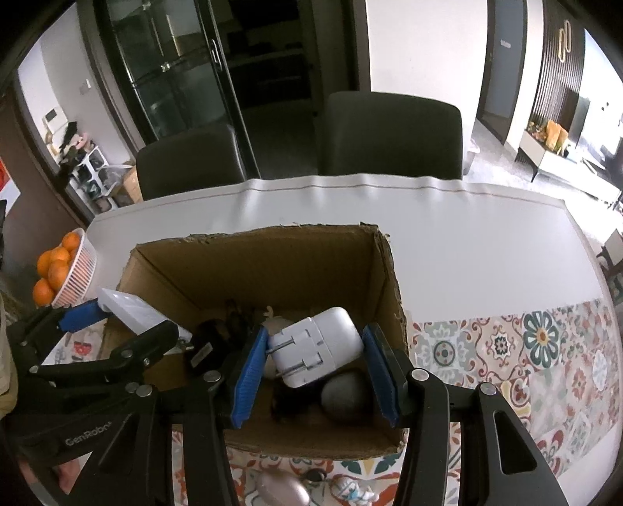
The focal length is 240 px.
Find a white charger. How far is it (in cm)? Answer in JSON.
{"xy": [314, 346], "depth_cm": 10.1}
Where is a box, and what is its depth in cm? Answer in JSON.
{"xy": [301, 271], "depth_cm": 21.5}
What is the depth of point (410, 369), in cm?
7.7
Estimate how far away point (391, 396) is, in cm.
6.8
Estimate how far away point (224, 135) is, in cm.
44.6
